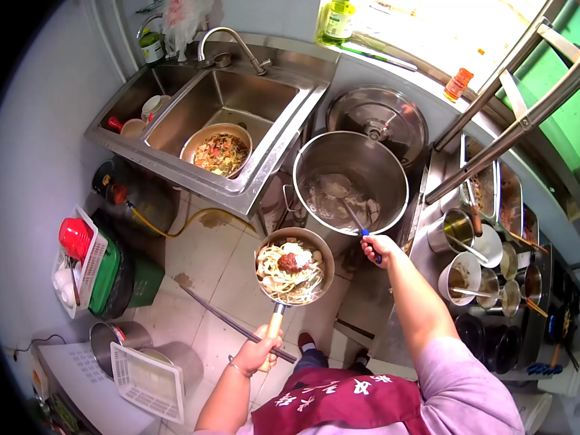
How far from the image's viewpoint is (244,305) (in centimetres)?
130.6

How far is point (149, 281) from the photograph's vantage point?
1.23 m

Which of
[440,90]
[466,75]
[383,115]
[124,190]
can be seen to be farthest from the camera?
[383,115]

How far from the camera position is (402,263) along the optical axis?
0.44 metres

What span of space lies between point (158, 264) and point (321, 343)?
47.17 inches

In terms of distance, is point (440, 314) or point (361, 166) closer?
point (440, 314)

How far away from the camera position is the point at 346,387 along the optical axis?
226mm

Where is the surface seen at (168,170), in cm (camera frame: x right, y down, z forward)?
(-34.3, -13.0, 54.8)

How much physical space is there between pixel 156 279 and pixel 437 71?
1938mm

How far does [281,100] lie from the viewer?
2.613ft

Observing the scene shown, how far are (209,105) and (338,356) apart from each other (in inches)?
63.70

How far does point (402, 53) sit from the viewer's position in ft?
2.02

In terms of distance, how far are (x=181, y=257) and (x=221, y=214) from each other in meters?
0.41

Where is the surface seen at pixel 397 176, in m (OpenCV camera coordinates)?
(0.401, -0.158, 0.764)

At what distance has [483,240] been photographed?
1.848 feet

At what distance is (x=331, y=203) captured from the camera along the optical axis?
1000mm

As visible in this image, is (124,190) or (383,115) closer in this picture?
(124,190)

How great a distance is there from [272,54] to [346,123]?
408 millimetres

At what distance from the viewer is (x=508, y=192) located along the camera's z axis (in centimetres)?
59.8

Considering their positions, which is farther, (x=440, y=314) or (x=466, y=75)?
(x=466, y=75)

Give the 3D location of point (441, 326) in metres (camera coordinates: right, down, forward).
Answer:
(0.253, 0.187, 0.284)

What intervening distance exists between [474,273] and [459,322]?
164 mm

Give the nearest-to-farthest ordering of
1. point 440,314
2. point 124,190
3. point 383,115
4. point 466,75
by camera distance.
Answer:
point 440,314
point 466,75
point 124,190
point 383,115
